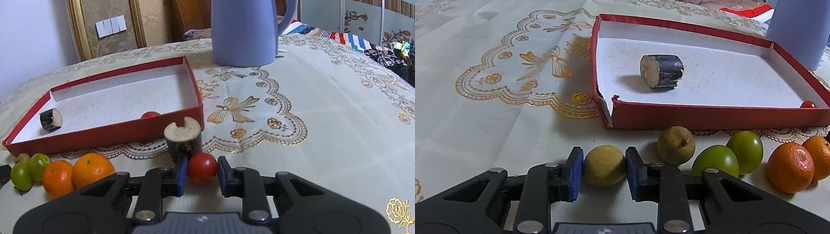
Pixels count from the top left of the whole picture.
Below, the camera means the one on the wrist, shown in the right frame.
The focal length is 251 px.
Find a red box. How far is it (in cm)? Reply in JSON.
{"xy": [723, 112], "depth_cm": 19.0}
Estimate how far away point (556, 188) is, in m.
0.096
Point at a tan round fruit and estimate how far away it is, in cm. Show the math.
Pixel: (605, 165)
Edge pixels: (604, 145), (604, 188)
Size in the image = 188 - 145 = 43 px
True size ≈ 2.5 cm
Distance = focal length × true size / size in the image = 251 × 2.5 / 43 = 14.6 cm
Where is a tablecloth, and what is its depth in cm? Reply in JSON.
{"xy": [472, 104], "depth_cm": 20.4}
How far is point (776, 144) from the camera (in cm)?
20.3
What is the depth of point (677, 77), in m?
0.242
